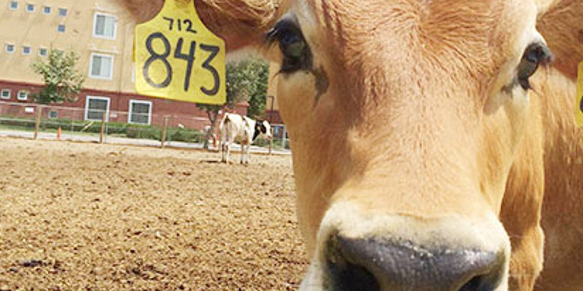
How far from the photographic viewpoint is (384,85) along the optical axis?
1634 millimetres

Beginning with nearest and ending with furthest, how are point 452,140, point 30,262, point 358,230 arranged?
point 358,230
point 452,140
point 30,262

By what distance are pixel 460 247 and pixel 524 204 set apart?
1498 mm

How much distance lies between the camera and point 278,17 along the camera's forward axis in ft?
7.60

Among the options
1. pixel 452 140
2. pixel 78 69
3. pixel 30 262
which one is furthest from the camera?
pixel 78 69

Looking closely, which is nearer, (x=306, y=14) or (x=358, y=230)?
(x=358, y=230)

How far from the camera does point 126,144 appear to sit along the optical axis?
24.5 metres

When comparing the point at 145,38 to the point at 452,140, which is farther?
the point at 145,38

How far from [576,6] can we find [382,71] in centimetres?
116

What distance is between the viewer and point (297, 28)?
1969 millimetres

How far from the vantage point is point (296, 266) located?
472 cm

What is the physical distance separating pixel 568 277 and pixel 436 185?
2113 millimetres

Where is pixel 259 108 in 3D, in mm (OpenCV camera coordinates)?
(-1154, -1399, 25896)

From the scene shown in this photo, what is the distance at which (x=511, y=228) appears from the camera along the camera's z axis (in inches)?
101

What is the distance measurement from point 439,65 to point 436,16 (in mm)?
167

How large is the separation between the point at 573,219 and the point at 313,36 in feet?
5.95

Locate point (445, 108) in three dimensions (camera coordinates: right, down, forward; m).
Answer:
(0.37, -0.09, 1.61)

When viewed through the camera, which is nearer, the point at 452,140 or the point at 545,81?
the point at 452,140

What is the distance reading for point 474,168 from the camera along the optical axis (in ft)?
5.16

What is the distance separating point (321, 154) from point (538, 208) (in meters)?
1.27

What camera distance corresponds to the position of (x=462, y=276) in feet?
3.98

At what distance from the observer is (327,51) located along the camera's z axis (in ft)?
6.06

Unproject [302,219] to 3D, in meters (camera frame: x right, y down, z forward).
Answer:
(0.03, 0.23, 2.12)
